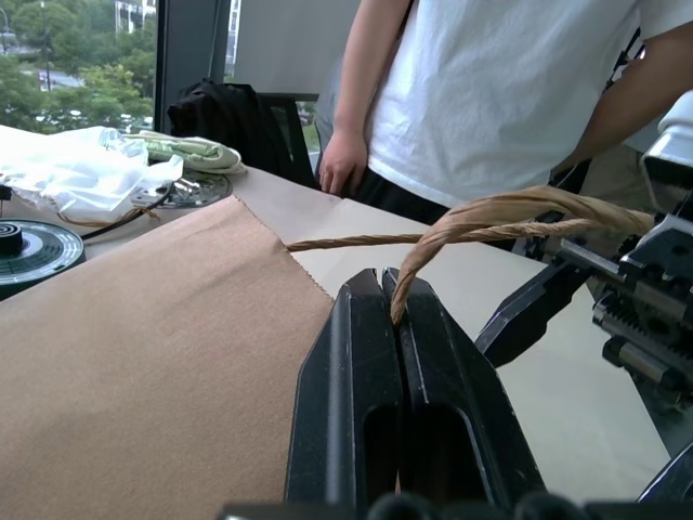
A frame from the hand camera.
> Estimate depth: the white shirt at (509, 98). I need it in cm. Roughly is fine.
Maybe 66cm.
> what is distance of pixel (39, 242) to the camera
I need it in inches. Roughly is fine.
Maybe 14in.
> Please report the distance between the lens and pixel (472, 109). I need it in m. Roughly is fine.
0.69m from the camera.
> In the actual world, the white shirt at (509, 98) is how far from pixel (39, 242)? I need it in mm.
Around 649mm, point to point.
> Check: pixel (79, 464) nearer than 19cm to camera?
yes
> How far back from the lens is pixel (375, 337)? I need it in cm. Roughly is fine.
7cm from the camera.
